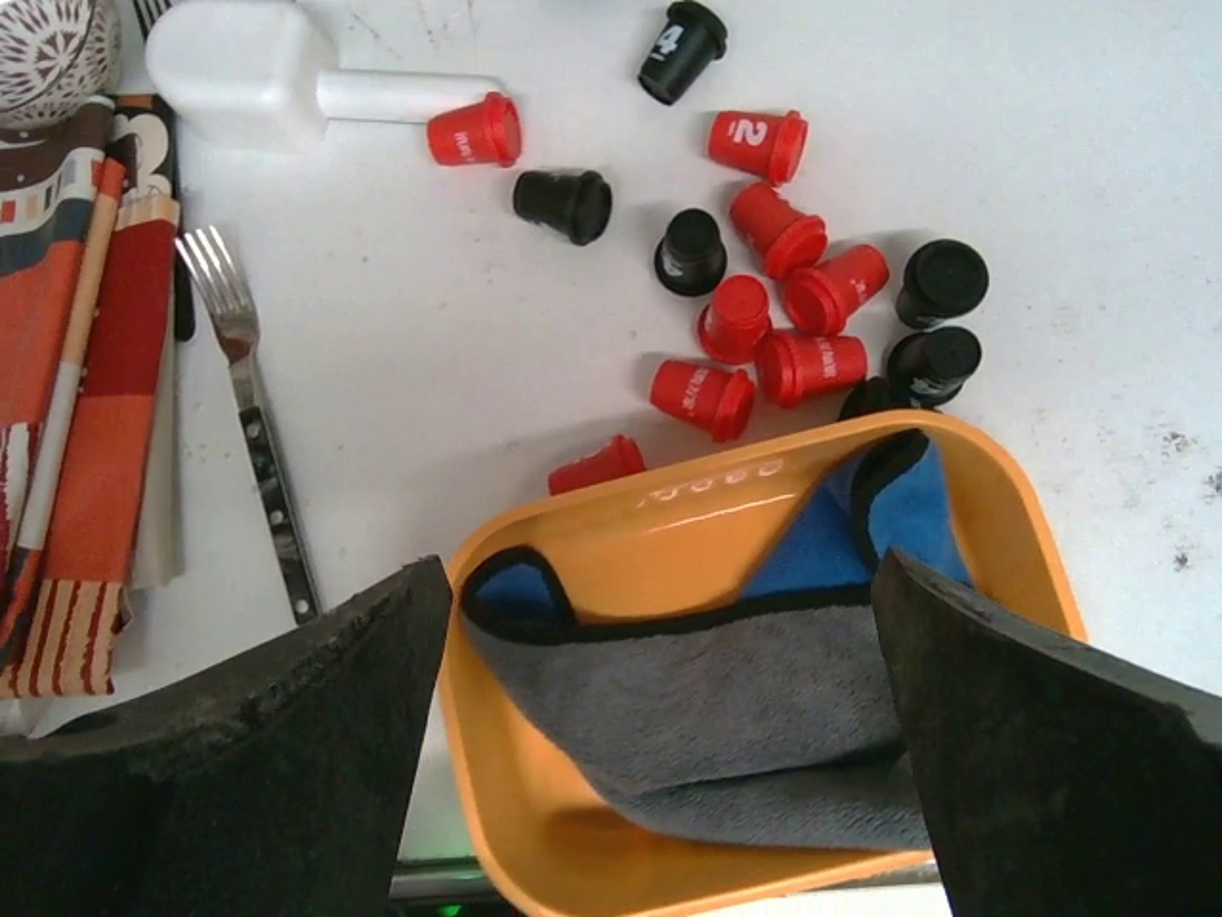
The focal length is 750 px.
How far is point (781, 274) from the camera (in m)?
0.359
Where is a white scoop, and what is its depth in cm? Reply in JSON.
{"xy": [249, 71], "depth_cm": 37.5}
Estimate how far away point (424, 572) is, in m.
0.130
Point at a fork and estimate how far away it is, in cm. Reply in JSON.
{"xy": [222, 285], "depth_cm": 39.9}
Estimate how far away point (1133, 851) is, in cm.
7.0
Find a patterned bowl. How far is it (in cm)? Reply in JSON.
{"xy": [58, 42], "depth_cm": 37.3}
